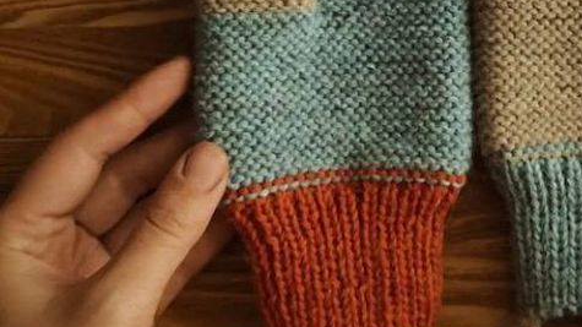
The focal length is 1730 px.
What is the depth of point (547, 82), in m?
0.718
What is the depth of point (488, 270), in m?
0.721
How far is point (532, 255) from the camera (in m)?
0.708
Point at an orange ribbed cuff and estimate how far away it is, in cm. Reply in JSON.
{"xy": [347, 254], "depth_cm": 71.8}
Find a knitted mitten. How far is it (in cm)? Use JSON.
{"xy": [336, 32], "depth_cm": 72.1}
